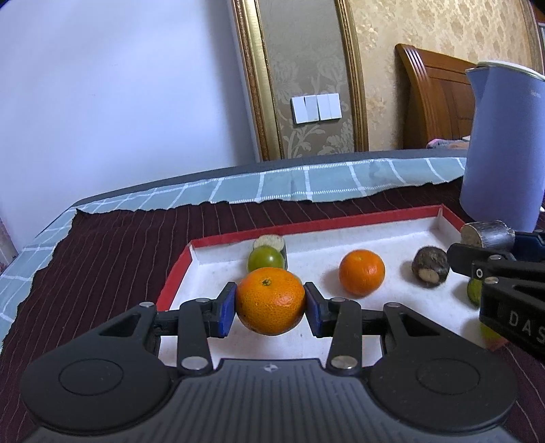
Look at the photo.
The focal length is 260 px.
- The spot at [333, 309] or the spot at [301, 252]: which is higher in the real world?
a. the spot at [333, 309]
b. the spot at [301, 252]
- a.
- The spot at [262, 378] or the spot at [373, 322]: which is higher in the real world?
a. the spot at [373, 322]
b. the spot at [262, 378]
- b.
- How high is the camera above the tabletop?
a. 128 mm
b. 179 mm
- b.
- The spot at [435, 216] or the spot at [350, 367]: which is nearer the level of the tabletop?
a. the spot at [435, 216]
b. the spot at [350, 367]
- a.
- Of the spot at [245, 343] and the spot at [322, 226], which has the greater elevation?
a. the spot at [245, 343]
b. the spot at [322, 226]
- b.
